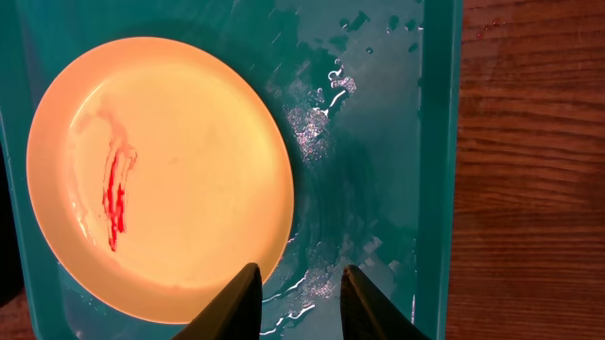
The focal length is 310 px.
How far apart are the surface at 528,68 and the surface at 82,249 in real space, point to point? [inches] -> 12.4 inches or so.
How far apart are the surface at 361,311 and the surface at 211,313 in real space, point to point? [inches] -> 1.3 inches or so.
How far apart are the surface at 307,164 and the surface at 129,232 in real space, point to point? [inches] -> 5.5 inches or so.
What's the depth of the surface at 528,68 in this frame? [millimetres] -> About 170 millimetres from the camera.
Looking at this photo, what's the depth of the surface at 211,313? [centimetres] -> The surface at 211,313 sits about 6.4 centimetres away.
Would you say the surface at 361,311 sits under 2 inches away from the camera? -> No
